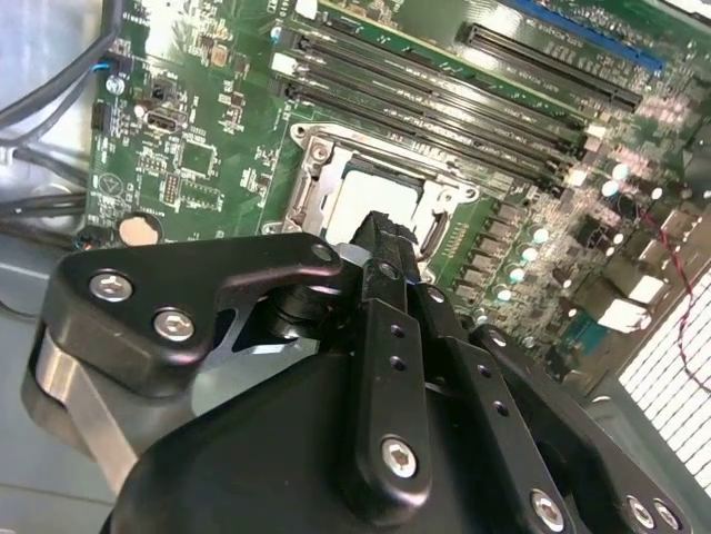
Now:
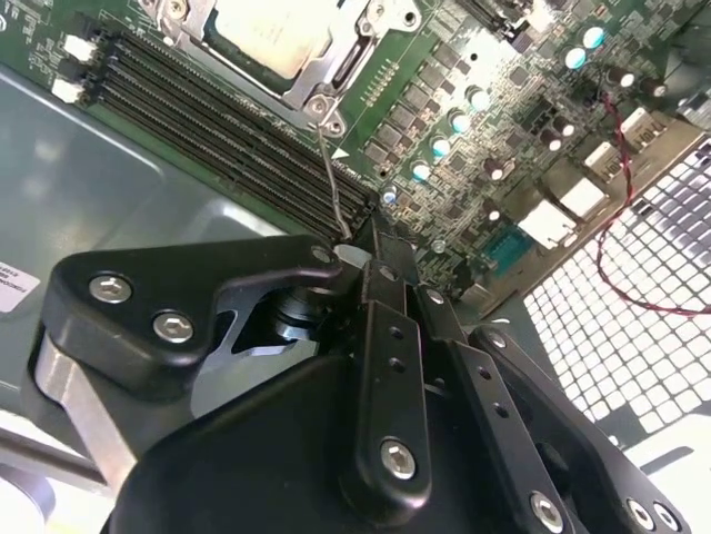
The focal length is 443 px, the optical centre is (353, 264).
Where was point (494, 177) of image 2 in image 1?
[565, 285]
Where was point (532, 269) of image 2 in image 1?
[619, 349]
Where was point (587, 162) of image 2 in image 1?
[640, 258]
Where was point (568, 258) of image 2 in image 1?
[649, 339]
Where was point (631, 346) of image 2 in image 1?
out of view
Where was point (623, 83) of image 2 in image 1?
[654, 197]
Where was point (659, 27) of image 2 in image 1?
[669, 146]
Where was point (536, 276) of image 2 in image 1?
[624, 355]
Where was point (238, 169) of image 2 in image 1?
hidden
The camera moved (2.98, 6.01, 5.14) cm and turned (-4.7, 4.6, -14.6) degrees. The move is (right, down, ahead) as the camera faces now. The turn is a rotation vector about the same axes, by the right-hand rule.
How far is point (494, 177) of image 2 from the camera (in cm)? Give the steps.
In image 1: (565, 285)
Lens distortion: small
With the camera's turn undone = (565, 285) rotated by (4.7, -4.6, 14.6) degrees = (515, 295)
Shift in y = 295 - 177 = 118 px
Pixels from centre = 295 - 264 = 31 px
Depth = (focal length · move down - pixels from centre · move ahead) / shift = (443 · 6.01 - 31 · 5.14) / 118 = (2662.43 - 159.34) / 118 = 2503.09 / 118 = 21.2 cm
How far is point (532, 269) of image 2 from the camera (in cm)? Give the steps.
In image 1: (619, 349)
Lens distortion: small
With the camera's turn undone = (619, 349) rotated by (4.7, -4.6, 14.6) degrees = (546, 365)
Shift in y = 365 - 269 = 96 px
Pixels from centre = 365 - 264 = 101 px
Depth = (focal length · move down - pixels from centre · move ahead) / shift = (443 · 6.01 - 101 · 5.14) / 96 = (2662.43 - 519.14) / 96 = 2143.29 / 96 = 22.3 cm
